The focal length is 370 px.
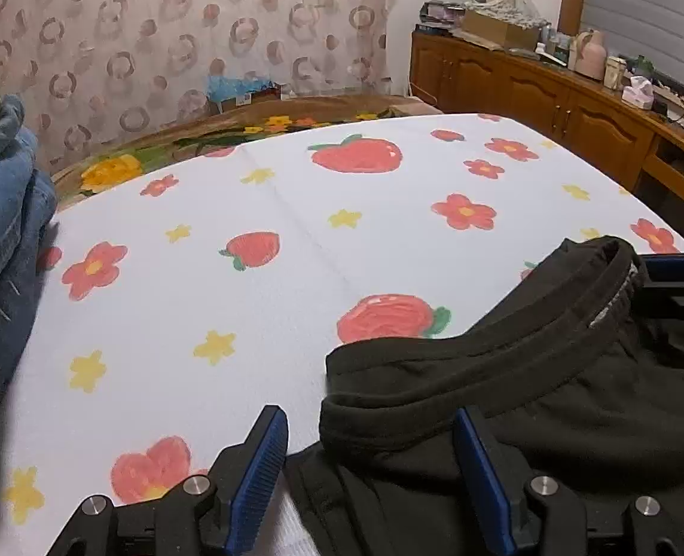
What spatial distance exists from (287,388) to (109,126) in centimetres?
200.7

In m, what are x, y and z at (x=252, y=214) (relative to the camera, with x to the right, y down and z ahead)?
(-0.060, -0.044, 0.243)

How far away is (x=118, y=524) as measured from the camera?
6.1cm

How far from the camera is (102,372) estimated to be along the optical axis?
153 millimetres

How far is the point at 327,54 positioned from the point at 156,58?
889mm

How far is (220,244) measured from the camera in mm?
220

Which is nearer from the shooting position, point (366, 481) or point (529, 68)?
point (366, 481)

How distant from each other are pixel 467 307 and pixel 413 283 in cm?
3.1

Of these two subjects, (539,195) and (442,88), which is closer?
(539,195)

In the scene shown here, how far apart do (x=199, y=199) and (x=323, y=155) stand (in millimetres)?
110

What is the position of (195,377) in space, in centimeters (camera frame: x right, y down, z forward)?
(-6.6, 4.2, 15.1)

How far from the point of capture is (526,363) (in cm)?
12.5

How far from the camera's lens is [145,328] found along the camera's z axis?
173mm

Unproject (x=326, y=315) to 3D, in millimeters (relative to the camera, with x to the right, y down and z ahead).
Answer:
(-8, 18, 176)

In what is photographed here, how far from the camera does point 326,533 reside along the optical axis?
101mm

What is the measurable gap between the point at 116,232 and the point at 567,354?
292mm

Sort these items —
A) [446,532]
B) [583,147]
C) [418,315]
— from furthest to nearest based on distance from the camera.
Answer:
[583,147], [418,315], [446,532]

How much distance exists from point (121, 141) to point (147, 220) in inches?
72.17

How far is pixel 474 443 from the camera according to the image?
9.0cm

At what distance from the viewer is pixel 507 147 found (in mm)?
334

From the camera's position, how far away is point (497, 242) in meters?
0.217

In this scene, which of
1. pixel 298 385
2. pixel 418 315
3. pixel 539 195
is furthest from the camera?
pixel 539 195
